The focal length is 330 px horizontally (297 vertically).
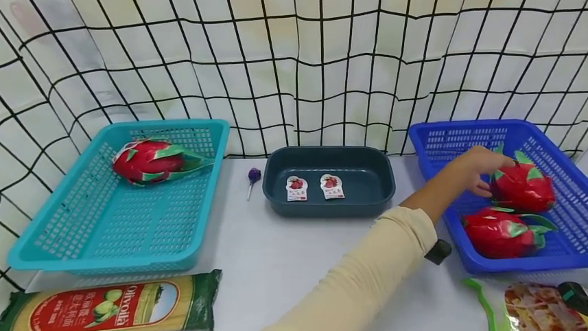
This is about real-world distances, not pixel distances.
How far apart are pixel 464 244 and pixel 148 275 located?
0.489 meters

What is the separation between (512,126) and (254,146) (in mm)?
548

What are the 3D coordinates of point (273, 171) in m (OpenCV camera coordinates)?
(-0.042, 0.013, 0.702)

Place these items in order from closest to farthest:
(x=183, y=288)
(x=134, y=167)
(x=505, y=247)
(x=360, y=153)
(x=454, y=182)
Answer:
1. (x=454, y=182)
2. (x=505, y=247)
3. (x=183, y=288)
4. (x=134, y=167)
5. (x=360, y=153)

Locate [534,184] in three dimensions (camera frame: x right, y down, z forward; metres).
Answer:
(0.406, 0.037, 0.540)

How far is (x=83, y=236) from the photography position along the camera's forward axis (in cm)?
60.5

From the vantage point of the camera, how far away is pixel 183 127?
2.367ft

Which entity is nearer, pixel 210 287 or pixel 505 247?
pixel 505 247

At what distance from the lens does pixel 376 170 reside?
0.694m

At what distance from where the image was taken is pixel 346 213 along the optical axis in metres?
0.639

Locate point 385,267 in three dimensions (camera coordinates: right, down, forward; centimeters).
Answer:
(9.4, 11.5, 34.5)

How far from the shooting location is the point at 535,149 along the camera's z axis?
0.634 metres

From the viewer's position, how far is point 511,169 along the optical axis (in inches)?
22.89

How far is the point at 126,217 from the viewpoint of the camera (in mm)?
649

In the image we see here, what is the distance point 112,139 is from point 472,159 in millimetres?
668

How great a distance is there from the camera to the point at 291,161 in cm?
72.1

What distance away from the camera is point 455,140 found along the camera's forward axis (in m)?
0.674

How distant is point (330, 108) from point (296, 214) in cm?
24.4

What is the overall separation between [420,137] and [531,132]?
227 millimetres

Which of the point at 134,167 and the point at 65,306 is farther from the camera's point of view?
the point at 134,167

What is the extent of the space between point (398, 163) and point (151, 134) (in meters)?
0.533

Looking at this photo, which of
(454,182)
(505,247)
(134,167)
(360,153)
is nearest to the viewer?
(454,182)
